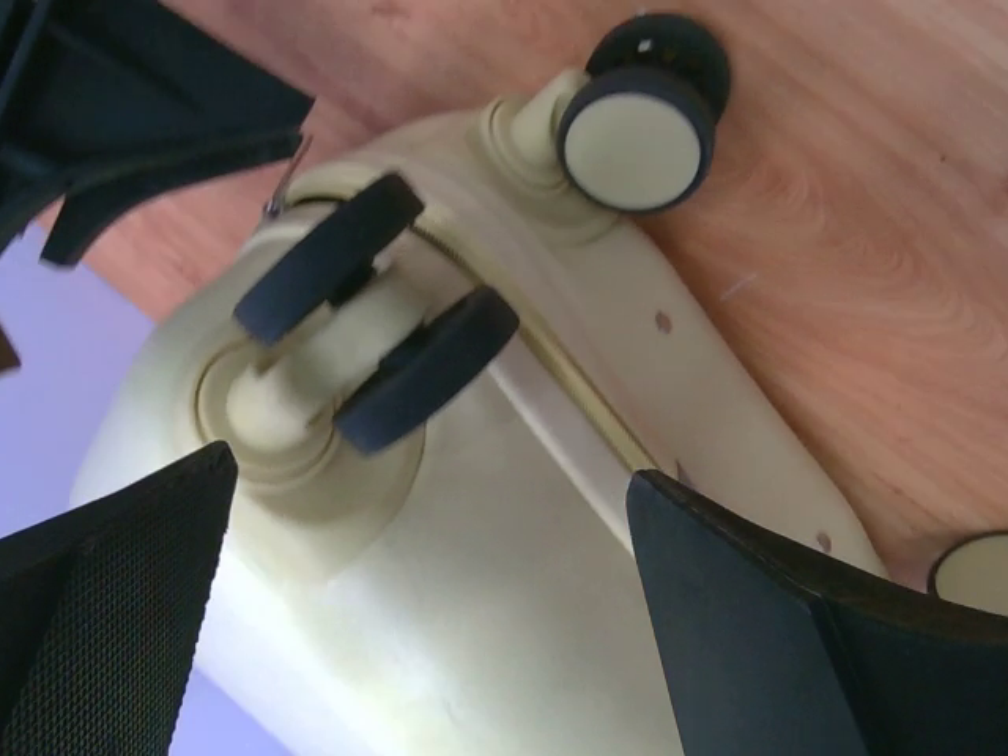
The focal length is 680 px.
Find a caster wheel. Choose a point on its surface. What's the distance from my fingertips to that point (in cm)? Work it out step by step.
Where the fingertips would meet: pixel (430, 469), depth ≈ 14.9 cm
Caster wheel: pixel (322, 271), depth ≈ 15.3 cm
Ahead = object depth - fingertip depth = 15.3 - 14.9 = 0.4 cm
Right of the fingertips ≈ -2.4 cm
Down from the fingertips ≈ -4.4 cm
Distance = √(ahead² + right² + down²) = √(0.4² + (-2.4)² + (-4.4)²) = 5.0 cm
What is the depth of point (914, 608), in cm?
7.7
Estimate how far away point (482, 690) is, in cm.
22.5
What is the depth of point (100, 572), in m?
0.099
